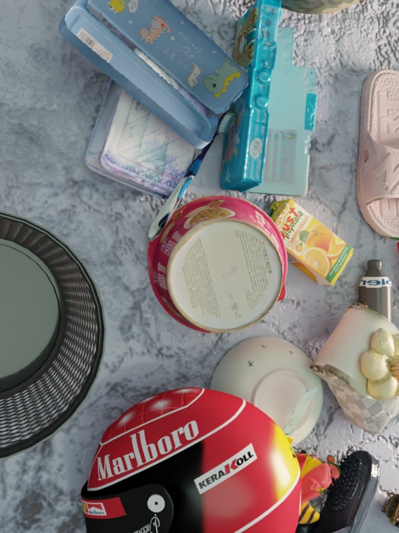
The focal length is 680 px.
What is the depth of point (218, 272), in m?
0.785
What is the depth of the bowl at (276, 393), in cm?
87.2
